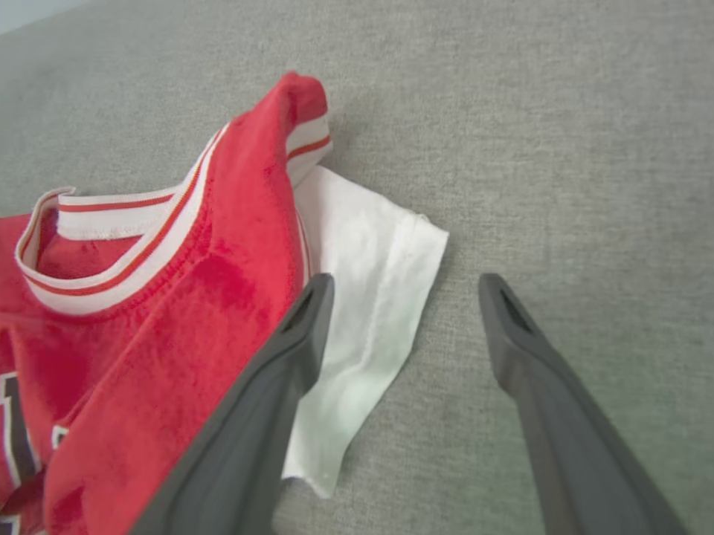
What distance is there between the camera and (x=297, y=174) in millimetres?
139

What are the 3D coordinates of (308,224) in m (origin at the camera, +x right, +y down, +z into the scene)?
(-0.017, -0.016, 0.134)

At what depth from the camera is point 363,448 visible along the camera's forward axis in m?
0.13

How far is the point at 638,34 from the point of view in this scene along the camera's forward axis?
0.13 m

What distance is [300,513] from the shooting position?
5.19 inches

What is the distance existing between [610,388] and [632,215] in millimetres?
60

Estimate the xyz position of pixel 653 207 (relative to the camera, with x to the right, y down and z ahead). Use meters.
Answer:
(0.102, -0.021, 0.112)

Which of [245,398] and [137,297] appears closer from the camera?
[245,398]

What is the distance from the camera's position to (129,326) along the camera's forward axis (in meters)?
0.17

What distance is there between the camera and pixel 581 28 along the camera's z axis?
5.61 inches

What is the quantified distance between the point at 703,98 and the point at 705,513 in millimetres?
141

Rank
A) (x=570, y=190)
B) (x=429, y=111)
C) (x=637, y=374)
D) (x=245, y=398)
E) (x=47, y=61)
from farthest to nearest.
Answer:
1. (x=47, y=61)
2. (x=429, y=111)
3. (x=570, y=190)
4. (x=637, y=374)
5. (x=245, y=398)

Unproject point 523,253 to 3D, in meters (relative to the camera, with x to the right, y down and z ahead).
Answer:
(0.060, -0.005, 0.124)

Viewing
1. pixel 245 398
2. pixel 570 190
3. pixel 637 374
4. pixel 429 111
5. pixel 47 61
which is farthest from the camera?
pixel 47 61

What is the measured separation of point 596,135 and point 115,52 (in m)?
0.33

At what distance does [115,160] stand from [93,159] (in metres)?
0.02

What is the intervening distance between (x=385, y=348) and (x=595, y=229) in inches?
3.34

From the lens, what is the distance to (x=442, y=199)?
14.1cm

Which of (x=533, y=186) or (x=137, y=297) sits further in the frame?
(x=137, y=297)

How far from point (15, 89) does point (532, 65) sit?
41.4 centimetres

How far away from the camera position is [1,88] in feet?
1.12

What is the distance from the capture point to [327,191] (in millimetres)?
137

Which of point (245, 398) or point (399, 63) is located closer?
point (245, 398)
